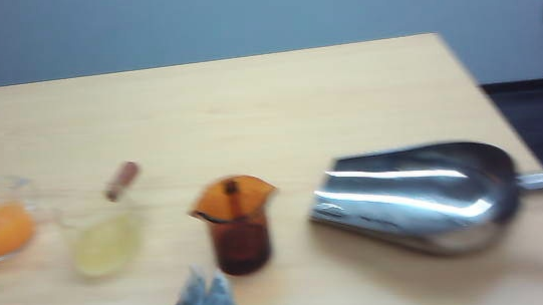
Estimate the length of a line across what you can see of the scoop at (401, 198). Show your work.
True span ≈ 16.1 cm
Edge pixels: (315, 198), (519, 198)
Span in the image = 519 - 315 = 204 px
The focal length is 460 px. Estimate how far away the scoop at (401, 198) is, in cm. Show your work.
Distance from the camera = focal length · true span / span in the image = 460 · 16.1 / 204 = 36.3 cm
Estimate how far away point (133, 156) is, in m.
0.562
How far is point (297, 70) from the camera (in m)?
0.708
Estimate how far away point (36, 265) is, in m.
0.419
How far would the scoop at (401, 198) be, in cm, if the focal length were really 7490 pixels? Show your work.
Distance from the camera = focal length · true span / span in the image = 7490 · 16.1 / 204 = 591.1 cm
